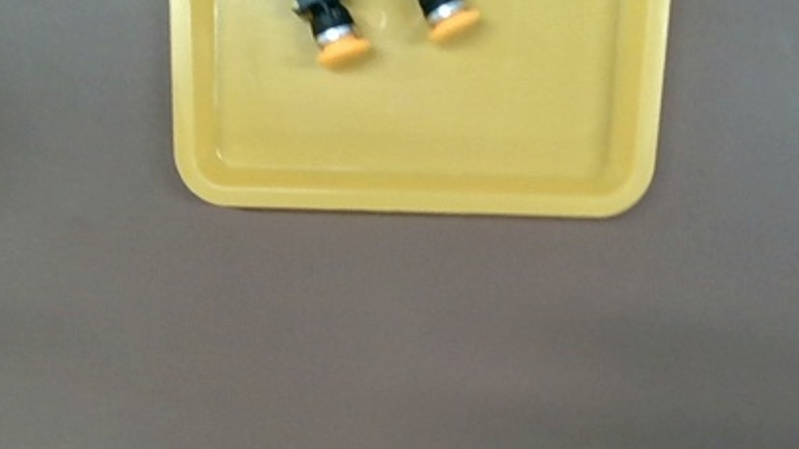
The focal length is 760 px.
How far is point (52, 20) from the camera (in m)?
0.548
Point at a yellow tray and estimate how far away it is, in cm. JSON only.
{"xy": [530, 115], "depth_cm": 54.6}
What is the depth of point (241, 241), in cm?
57.3
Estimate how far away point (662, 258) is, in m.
0.560
